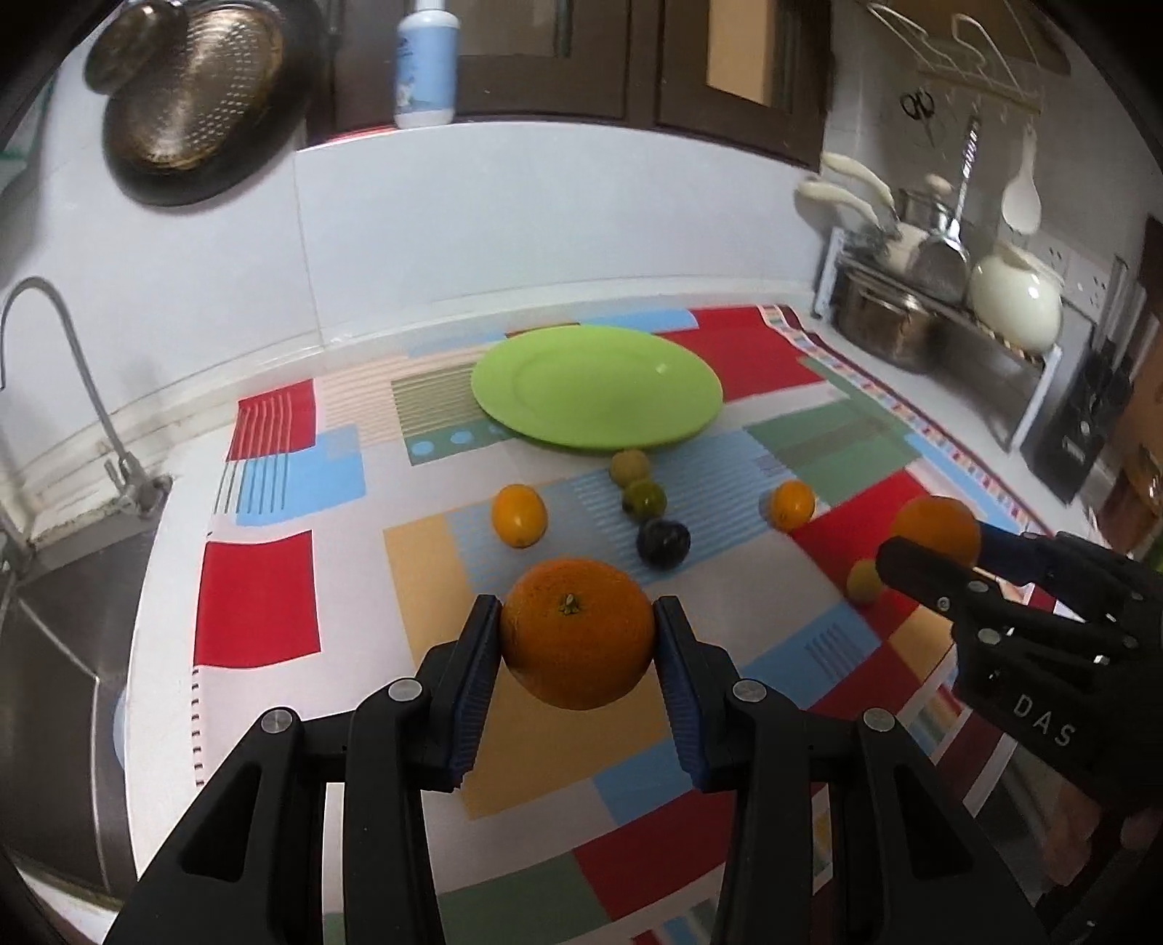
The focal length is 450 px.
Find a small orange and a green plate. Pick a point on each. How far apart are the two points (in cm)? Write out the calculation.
Small orange: pixel (518, 509), depth ≈ 24.8 cm
Green plate: pixel (571, 385), depth ≈ 39.3 cm
Offset in the image plane ≈ 11.0 cm
Depth offset = 39.3 - 24.8 = 14.5 cm
Distance = √(offset in the image plane² + depth offset²) = √(11.0² + 14.5²) = 18.2 cm
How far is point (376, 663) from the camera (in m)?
0.198
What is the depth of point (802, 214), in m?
0.512
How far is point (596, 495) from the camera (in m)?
0.296
